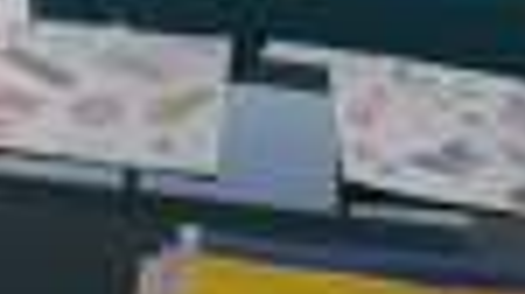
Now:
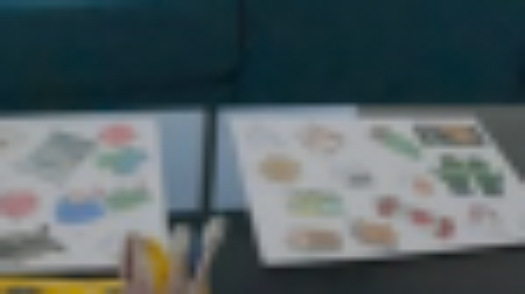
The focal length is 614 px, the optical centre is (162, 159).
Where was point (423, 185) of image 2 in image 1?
out of view
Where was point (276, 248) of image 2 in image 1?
out of view
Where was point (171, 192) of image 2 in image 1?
out of view
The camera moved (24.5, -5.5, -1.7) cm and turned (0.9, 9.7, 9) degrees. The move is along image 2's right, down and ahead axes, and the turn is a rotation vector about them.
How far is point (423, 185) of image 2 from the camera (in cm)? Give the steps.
Match in image 1: out of view, so can't triangulate
Estimated depth ≈ 38.8 cm
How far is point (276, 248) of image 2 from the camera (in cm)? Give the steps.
Match in image 1: out of view, so can't triangulate
Estimated depth ≈ 34.3 cm
